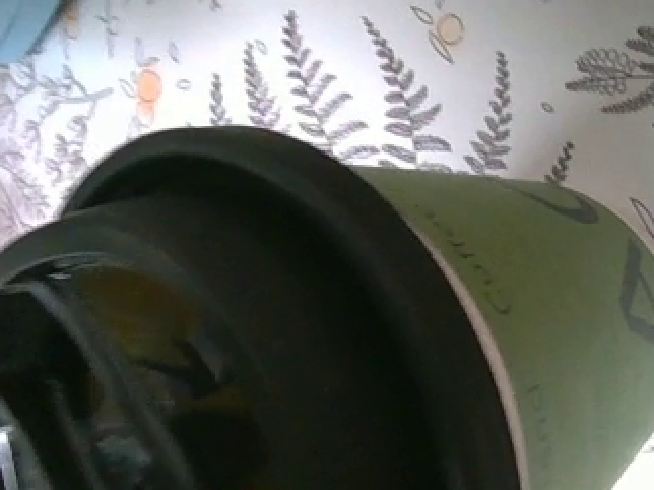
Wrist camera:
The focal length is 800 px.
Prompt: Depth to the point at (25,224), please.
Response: That's 13.8 inches.

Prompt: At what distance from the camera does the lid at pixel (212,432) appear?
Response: Around 3.4 inches.

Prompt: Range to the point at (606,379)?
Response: Depth: 4.6 inches.

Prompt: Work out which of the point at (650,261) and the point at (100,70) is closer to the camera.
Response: The point at (650,261) sits closer.

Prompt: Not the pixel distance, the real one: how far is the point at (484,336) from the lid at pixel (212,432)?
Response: Around 1.3 inches, point to point.

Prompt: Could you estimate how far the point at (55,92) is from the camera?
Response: Roughly 12.7 inches.

